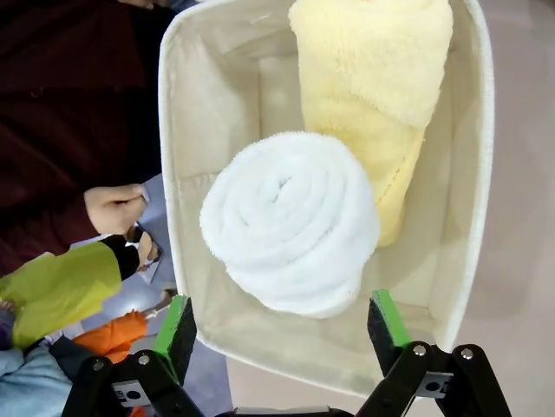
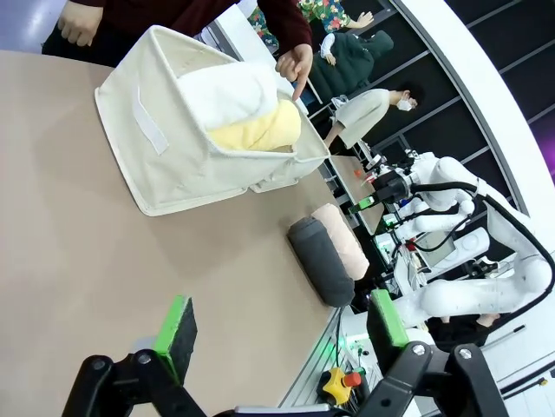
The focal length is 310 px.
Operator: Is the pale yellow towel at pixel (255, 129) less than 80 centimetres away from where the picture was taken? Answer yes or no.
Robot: yes
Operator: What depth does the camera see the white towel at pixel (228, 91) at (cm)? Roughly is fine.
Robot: 39
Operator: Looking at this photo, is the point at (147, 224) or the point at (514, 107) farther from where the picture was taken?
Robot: point at (514, 107)
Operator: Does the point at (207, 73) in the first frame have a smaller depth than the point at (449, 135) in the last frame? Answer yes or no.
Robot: yes
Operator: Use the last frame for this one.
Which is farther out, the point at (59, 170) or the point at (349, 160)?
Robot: point at (349, 160)
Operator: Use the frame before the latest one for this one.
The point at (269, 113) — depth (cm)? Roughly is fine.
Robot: 32
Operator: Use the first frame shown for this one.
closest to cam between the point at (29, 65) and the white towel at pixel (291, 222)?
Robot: white towel at pixel (291, 222)
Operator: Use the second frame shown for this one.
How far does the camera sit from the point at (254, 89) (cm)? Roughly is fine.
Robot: 41
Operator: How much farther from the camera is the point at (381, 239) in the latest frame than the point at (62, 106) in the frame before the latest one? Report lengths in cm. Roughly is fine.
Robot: 155
